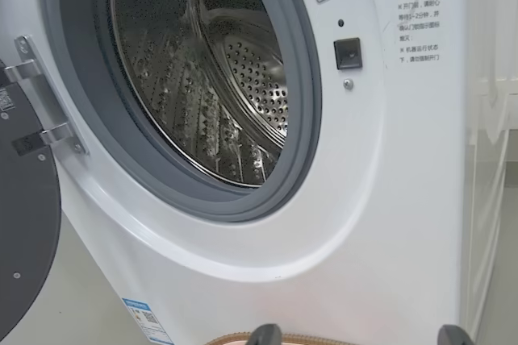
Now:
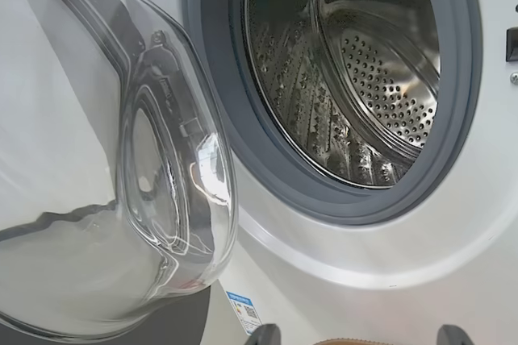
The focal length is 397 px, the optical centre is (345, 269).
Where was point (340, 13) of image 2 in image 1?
[220, 20]
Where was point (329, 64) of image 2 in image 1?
[215, 68]
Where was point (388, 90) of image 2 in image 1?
[275, 94]
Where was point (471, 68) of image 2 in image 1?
[311, 75]
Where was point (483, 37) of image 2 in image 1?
[317, 48]
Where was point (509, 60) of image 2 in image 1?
[340, 68]
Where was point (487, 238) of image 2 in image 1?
[348, 227]
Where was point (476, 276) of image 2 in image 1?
[344, 262]
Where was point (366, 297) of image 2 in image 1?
[255, 291]
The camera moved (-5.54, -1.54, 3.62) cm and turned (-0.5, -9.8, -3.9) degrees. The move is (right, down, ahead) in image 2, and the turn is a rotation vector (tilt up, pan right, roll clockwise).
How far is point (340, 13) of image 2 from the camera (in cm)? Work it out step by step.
Same point in image 1: (220, 20)
Lens distortion: small
Without the rotation = (220, 20) rotated by (0.5, 9.8, 3.9) degrees = (308, 18)
Parallax in x = 308 - 340 = -32 px
Pixels from centre = 308 - 345 = -37 px
Depth = (focal length * move right - pixels from centre * move ahead) / parallax = (397 * (-5.54) - (-37) * 3.62) / (-32) = (-2199.38 - (-133.94)) / (-32) = -2065.44 / (-32) = 64.5 cm
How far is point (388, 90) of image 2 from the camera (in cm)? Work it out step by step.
Same point in image 1: (275, 94)
Lens distortion: small
Without the rotation = (275, 94) rotated by (0.5, 9.8, 3.9) degrees = (355, 90)
Parallax in x = 355 - 388 = -33 px
Pixels from centre = 355 - 345 = 10 px
Depth = (focal length * move right - pixels from centre * move ahead) / parallax = (397 * (-5.54) - 10 * 3.62) / (-33) = (-2199.38 - 36.2) / (-33) = -2235.58 / (-33) = 67.7 cm
